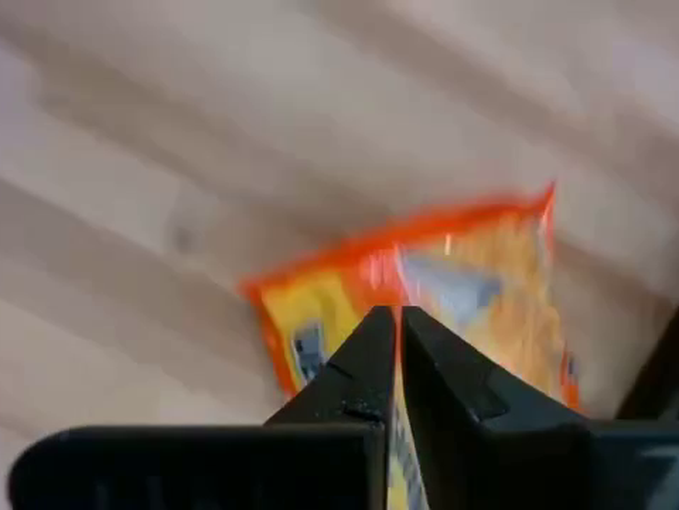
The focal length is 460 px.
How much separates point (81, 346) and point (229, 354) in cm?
6.2

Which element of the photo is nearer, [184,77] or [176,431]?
[176,431]

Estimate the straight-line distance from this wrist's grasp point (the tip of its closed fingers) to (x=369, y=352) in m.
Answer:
0.03

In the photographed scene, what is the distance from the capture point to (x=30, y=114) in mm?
186

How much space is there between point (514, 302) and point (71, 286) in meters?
0.18

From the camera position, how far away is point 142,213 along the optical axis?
192 millimetres

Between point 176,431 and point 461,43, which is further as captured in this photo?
point 461,43

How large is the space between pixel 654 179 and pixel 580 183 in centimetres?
3.4

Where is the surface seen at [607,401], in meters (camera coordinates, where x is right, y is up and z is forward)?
(0.125, -0.068, 0.210)

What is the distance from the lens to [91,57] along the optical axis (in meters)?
0.18

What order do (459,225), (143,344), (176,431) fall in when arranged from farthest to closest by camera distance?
1. (143,344)
2. (459,225)
3. (176,431)

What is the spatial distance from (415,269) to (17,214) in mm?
161

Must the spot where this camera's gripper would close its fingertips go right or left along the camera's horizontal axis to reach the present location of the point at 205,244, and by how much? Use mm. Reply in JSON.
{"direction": "left", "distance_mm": 71}

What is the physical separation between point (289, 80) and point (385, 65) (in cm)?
3.9

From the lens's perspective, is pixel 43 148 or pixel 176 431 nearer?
pixel 176 431

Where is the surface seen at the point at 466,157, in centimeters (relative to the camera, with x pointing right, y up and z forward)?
(5.3, 4.1, 19.3)

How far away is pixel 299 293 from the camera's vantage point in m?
0.18

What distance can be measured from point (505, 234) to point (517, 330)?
3.8cm

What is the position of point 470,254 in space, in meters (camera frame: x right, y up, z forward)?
(0.051, 0.000, 0.177)

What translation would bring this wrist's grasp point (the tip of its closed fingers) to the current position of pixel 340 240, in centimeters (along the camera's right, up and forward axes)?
(-1.5, 2.4, 8.8)

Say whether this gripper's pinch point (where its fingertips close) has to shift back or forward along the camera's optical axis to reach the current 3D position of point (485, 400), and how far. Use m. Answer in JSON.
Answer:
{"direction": "back", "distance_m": 0.045}

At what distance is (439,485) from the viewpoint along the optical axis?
0.246 feet

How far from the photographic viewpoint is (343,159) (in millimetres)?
192

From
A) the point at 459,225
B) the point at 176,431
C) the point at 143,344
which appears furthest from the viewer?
the point at 143,344

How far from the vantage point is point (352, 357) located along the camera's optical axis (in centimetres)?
7.9

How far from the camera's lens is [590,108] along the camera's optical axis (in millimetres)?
192

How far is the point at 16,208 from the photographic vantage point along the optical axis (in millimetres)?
191
